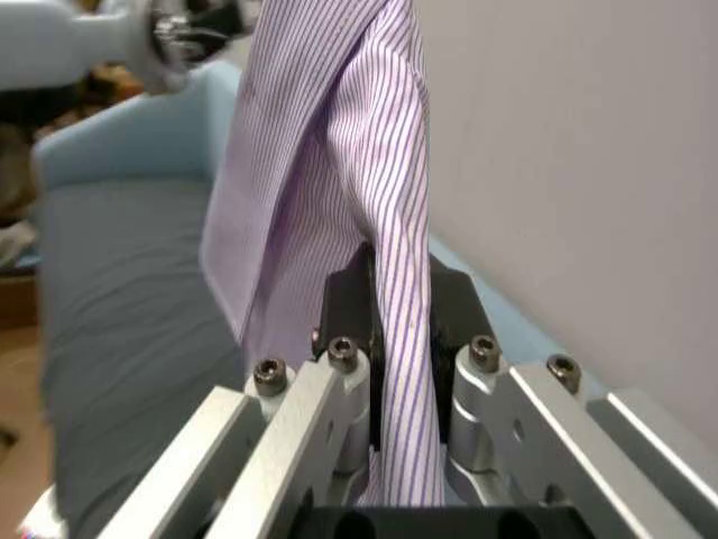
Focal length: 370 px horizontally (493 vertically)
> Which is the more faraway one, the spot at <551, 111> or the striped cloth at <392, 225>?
the spot at <551, 111>
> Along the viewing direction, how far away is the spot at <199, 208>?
1280 millimeters
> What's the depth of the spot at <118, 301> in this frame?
934 millimeters
